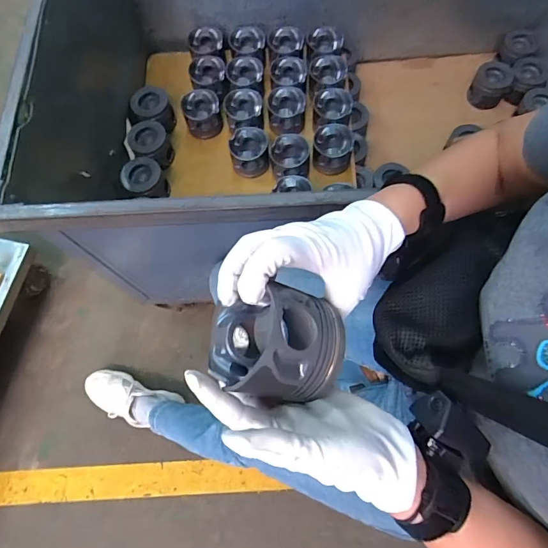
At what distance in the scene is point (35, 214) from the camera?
1.602 feet

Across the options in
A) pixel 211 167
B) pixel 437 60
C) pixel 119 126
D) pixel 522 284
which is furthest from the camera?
pixel 437 60

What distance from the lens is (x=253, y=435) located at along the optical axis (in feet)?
0.771

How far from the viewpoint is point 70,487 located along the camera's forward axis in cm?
99.7

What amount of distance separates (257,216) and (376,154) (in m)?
0.613

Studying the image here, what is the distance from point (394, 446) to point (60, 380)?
42.88 inches

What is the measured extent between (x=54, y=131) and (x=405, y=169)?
30.59 inches

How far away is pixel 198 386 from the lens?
0.273 meters

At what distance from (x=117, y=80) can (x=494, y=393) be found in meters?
1.158

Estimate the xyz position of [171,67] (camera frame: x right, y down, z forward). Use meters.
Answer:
(-0.275, -0.554, 1.055)

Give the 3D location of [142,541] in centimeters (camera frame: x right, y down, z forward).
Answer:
(-31.6, 64.4, 94.7)

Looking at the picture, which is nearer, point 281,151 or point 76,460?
point 281,151

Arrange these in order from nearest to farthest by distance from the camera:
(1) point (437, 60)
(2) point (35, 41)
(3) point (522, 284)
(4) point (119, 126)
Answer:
(3) point (522, 284)
(2) point (35, 41)
(4) point (119, 126)
(1) point (437, 60)

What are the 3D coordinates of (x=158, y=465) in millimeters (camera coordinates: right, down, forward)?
(-296, 488, 1005)

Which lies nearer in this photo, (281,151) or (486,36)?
(281,151)

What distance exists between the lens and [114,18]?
3.131 feet

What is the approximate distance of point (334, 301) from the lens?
13.08 inches

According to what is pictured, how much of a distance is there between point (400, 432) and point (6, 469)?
1131 mm

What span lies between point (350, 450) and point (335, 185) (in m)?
0.653

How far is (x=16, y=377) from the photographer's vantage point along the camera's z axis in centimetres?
107.0

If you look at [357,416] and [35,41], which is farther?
[35,41]

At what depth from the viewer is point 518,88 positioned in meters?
0.976

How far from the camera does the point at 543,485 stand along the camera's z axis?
244 millimetres
